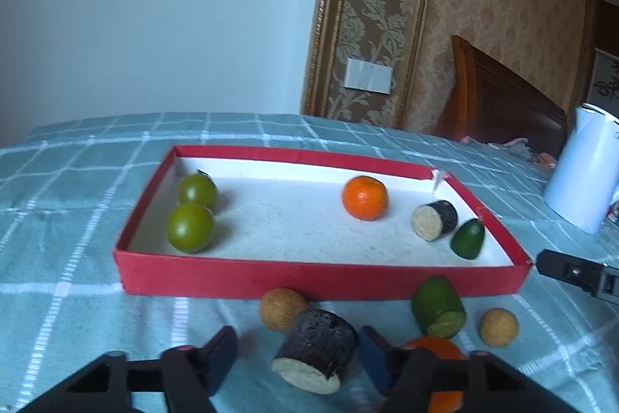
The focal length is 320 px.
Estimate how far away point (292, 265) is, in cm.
17.6
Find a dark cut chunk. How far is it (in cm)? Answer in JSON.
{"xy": [317, 356], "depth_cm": 13.7}
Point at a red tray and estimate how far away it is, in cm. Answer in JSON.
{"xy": [317, 278], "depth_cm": 18.5}
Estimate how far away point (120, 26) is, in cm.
53.0
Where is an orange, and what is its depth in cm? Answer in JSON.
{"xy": [447, 404], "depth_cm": 12.4}
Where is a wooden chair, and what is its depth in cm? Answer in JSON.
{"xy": [503, 101], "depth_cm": 113.5}
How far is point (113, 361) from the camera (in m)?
0.082
